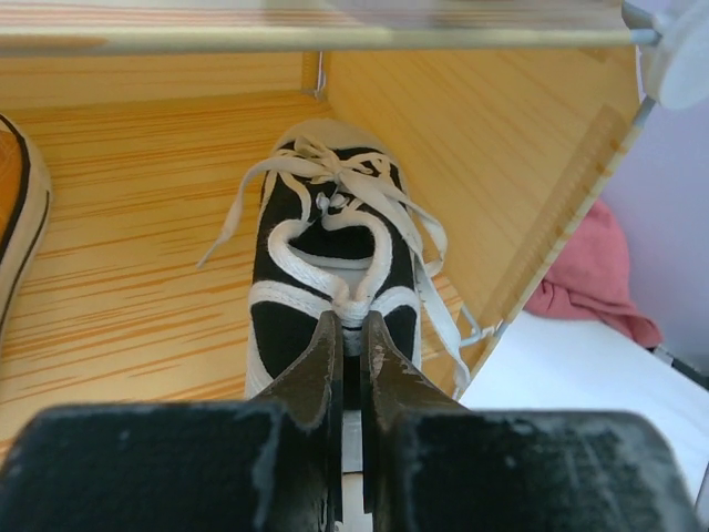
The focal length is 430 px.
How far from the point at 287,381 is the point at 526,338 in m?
0.406

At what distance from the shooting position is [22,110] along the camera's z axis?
12.63 inches

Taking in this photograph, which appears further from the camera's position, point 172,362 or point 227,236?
point 227,236

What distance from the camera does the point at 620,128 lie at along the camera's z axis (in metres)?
0.150

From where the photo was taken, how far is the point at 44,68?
30.9cm

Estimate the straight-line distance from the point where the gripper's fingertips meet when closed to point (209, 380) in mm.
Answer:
97

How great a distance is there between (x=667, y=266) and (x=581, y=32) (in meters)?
0.467

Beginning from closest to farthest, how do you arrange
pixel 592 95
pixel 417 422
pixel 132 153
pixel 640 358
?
pixel 417 422 < pixel 592 95 < pixel 132 153 < pixel 640 358

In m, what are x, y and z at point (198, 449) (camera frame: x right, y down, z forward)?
(-0.012, 0.014, 0.032)

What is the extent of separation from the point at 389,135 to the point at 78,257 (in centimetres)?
21.0

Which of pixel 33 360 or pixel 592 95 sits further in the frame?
pixel 33 360

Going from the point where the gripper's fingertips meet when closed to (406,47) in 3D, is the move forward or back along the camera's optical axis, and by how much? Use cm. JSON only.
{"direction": "back", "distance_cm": 5.5}

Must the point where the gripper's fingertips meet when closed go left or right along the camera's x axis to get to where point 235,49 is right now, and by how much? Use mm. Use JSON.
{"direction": "left", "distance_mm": 23}

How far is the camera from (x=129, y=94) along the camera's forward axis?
34.4 centimetres

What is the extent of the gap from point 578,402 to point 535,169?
0.987 feet

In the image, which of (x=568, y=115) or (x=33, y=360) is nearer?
(x=568, y=115)

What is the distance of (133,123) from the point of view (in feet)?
1.083

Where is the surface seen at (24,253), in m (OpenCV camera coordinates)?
(-0.183, -0.006, 0.232)

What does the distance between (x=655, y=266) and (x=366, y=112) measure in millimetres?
382

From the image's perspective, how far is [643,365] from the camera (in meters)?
0.443

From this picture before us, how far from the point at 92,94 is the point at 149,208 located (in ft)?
0.442

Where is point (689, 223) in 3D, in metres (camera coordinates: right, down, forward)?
(0.340, -0.043, 0.442)

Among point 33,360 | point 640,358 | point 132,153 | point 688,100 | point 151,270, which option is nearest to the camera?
point 688,100

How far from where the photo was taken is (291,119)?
0.363 metres

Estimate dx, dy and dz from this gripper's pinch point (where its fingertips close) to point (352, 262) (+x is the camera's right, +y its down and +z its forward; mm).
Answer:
(-1, -20, 5)

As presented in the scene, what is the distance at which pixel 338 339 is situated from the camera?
4.50 inches

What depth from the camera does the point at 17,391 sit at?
0.190 meters
